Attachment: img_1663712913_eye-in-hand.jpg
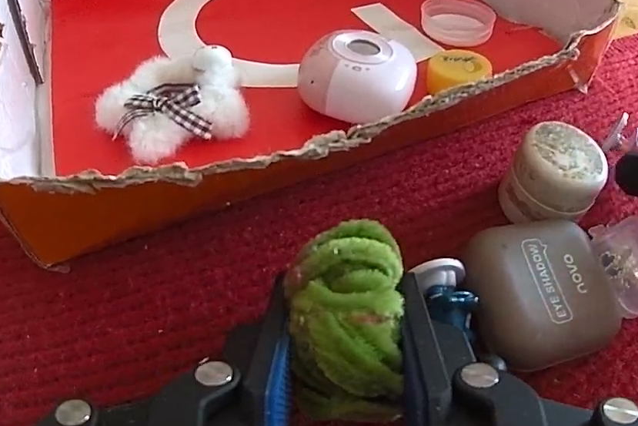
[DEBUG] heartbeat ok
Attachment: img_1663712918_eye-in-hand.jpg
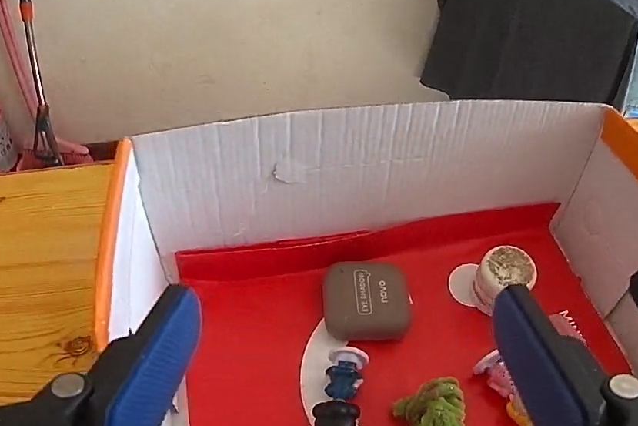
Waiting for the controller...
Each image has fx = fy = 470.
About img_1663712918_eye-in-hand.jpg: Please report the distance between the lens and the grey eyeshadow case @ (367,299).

251 mm

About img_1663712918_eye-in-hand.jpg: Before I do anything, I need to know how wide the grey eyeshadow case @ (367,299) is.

49 mm

